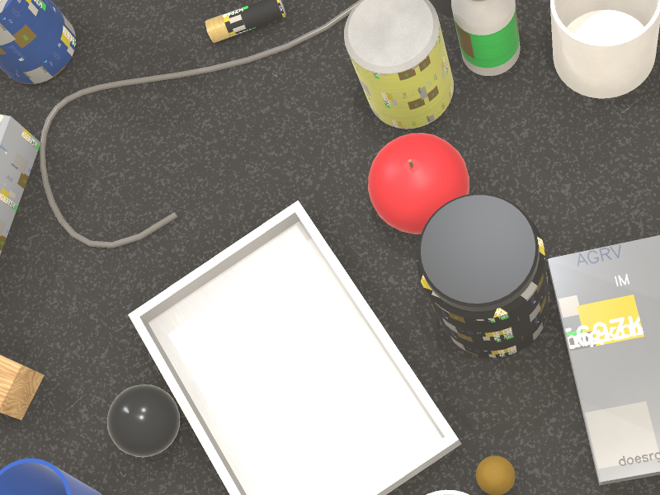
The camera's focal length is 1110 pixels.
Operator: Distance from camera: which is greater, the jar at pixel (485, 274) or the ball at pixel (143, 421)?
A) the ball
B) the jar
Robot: A
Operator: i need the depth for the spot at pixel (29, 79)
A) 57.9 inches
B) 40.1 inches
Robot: B
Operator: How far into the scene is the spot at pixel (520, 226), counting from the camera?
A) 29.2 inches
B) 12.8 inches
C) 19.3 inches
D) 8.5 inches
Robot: A
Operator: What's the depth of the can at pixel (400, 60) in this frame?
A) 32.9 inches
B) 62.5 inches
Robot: A
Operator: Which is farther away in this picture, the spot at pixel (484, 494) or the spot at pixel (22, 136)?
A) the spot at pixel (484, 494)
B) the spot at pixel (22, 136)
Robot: B
